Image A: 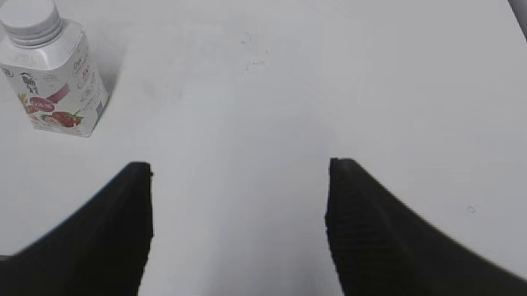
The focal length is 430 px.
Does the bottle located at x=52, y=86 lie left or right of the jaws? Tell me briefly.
Hmm, left.
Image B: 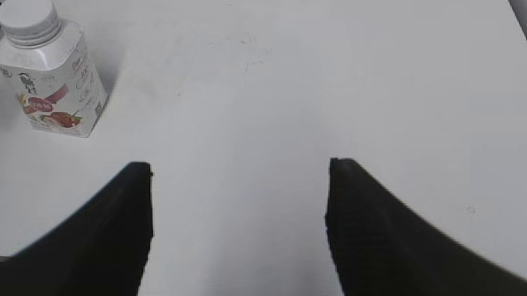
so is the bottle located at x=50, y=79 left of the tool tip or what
Yes.
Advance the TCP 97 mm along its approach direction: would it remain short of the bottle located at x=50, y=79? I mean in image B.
Yes.
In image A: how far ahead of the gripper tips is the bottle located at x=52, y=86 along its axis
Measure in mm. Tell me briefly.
Something like 205 mm.
